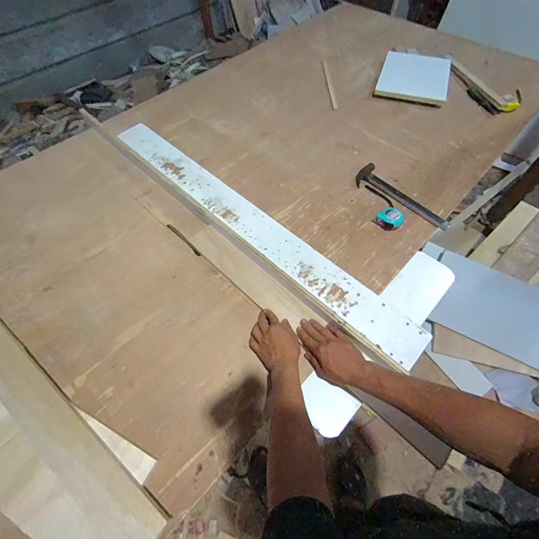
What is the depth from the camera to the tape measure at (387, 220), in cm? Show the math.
Edges: (380, 211), (401, 226)
Actual size across the view ≈ 7.3 cm
Apparent size = √((401 - 380)² + (226 - 211)²) = 26 px
Focal length ≈ 280 px
Depth = focal length · actual size / apparent size = 280 · 7.3 / 26 = 78.6 cm
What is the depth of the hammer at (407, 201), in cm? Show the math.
Edges: (363, 167), (445, 230)
Actual size across the view ≈ 31.5 cm
Apparent size = √((445 - 363)² + (230 - 167)²) = 103 px
Depth = focal length · actual size / apparent size = 280 · 31.5 / 103 = 85.6 cm
